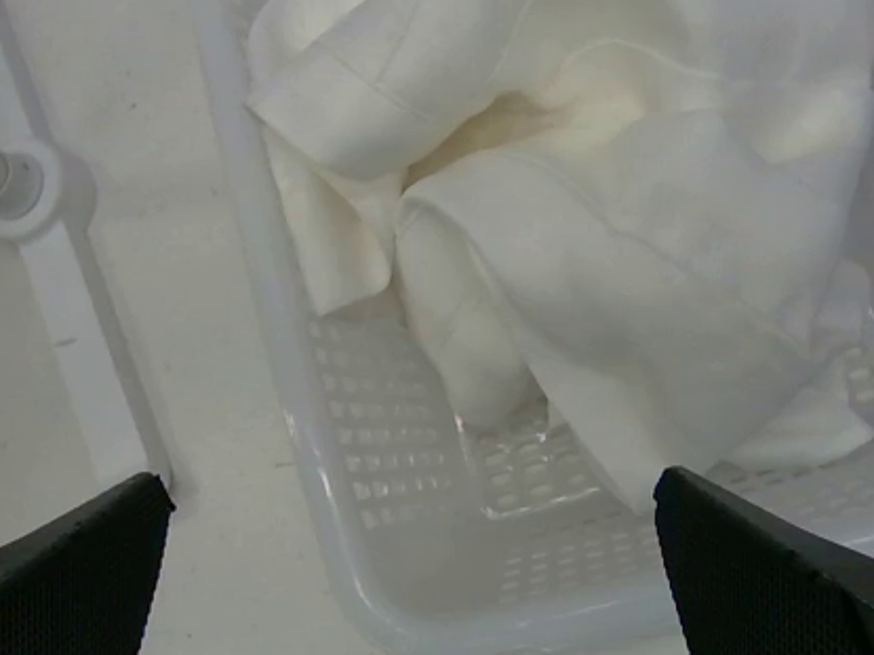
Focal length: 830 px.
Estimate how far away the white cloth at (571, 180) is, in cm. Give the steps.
Actual size: about 19.2 cm
Endpoints: (279, 180), (856, 180)
Size in the image = 856 - 279 = 577 px
Distance = focal length * actual size / size in the image = 830 * 19.2 / 577 = 27.6 cm
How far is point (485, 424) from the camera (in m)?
0.349
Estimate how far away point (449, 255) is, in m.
0.291
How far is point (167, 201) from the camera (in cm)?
43.5
